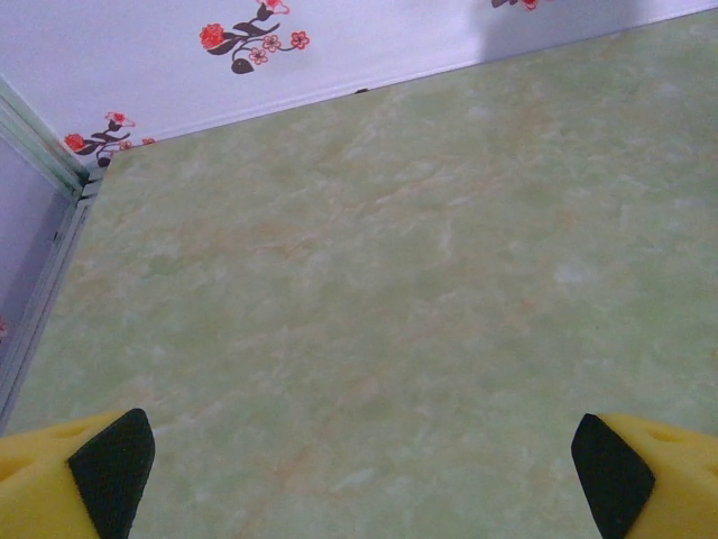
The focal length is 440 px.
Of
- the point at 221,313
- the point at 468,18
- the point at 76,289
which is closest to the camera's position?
the point at 221,313

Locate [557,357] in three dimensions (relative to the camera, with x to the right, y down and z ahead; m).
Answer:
(0.139, 0.062, 0.307)

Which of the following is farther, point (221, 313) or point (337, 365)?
point (221, 313)

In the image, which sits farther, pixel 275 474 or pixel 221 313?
pixel 221 313

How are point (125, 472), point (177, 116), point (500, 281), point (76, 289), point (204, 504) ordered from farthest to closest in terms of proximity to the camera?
point (177, 116)
point (76, 289)
point (500, 281)
point (204, 504)
point (125, 472)

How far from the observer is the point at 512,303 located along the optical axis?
338 millimetres

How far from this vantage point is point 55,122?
0.55 metres

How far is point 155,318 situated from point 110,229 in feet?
0.51

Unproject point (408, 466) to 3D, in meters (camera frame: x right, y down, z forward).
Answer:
(0.033, 0.129, 0.287)

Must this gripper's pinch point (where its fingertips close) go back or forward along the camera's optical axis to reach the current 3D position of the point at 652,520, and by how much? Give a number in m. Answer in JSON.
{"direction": "back", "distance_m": 0.025}

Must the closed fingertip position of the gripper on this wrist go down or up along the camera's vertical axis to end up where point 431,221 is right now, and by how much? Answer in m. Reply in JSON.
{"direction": "up", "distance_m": 0.073}

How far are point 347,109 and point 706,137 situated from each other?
0.36 m

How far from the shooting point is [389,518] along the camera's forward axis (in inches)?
10.73

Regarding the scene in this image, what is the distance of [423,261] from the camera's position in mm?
378

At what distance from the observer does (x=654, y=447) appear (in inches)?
2.85

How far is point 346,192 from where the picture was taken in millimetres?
445

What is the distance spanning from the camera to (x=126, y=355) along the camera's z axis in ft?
1.27

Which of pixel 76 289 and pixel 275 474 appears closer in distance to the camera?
pixel 275 474

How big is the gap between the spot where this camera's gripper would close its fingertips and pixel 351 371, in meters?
0.24

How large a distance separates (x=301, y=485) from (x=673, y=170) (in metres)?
0.40

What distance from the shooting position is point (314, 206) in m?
0.44

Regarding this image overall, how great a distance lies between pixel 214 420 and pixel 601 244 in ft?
1.09

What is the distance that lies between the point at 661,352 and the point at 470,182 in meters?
0.21

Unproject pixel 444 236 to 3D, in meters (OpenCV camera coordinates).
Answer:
(0.075, -0.029, 0.388)

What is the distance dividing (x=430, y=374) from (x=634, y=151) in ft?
0.93

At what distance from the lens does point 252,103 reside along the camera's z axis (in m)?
0.54

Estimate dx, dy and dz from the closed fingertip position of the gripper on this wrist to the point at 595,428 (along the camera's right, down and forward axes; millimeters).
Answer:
(45, 2, -9)
